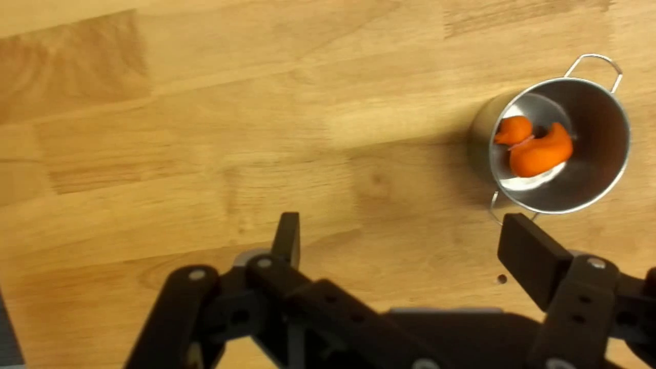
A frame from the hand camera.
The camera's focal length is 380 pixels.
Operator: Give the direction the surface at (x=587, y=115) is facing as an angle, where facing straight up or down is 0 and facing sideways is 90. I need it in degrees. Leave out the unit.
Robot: 89
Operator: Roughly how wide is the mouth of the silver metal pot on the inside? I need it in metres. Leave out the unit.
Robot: 0.092
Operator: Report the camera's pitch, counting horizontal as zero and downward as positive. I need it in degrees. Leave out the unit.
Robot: 78
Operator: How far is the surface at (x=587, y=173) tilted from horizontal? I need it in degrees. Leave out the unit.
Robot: 86
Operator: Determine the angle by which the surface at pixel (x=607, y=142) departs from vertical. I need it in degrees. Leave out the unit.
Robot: 3
